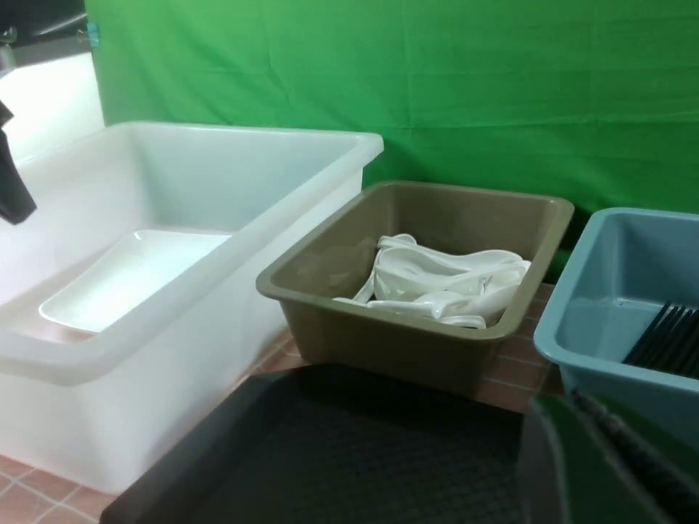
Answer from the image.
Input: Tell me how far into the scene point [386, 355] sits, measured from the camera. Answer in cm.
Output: 55.7 centimetres.
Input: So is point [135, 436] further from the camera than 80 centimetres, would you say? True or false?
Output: False.
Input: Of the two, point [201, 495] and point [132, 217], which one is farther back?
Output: Point [132, 217].
